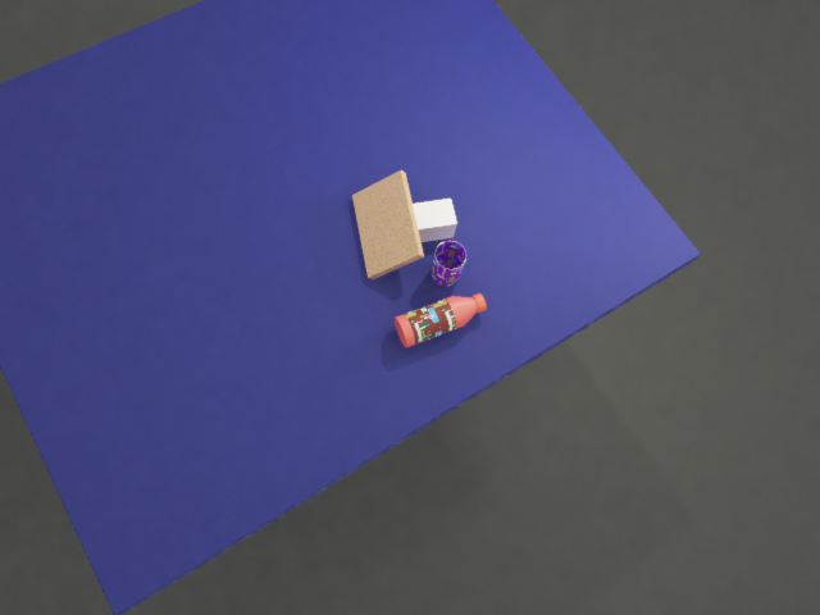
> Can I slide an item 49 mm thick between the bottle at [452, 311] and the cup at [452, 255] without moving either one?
Nope.
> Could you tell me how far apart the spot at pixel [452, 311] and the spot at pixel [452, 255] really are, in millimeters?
115 mm.
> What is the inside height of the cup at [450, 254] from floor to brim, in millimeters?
70 mm.
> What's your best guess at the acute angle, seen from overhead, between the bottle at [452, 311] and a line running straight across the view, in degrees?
23 degrees.
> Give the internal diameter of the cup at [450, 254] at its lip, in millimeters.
50 mm.
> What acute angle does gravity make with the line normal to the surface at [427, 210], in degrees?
0 degrees.
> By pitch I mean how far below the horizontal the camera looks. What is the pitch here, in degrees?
69 degrees.
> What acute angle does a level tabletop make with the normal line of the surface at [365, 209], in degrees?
54 degrees.
